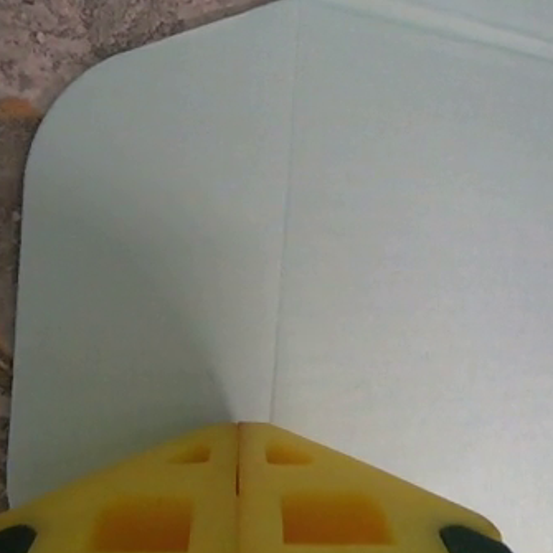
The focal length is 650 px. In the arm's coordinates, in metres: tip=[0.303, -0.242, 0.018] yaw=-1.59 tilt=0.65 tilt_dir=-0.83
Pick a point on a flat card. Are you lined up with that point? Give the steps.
Flat card: at (481, 235)
Going straight down, the gripper lands at: (224, 455)
Offset right in the picture ≈ 0.051 m
Offset up in the picture ≈ 0.032 m
Picture right, in the arm's axes = (cos(yaw), sin(yaw)) = (cos(-1.59), sin(-1.59)) = (-0.019, -1.000)
Picture up, in the arm's axes = (-sin(yaw), cos(yaw)) = (1.000, -0.019)
Move = offset right × picture right + offset up × picture up = 0.051 × (-0.019, -1.000) + 0.032 × (1.000, -0.019) = (0.031, -0.052) m
New position = tip + move = (0.303, -0.242) + (0.031, -0.052) = (0.334, -0.294) m
Distance to move = √(0.031² + (-0.052)²) = 0.061 m
Lined up (within 0.02 m)? 0.061 ≥ 0.02, so no
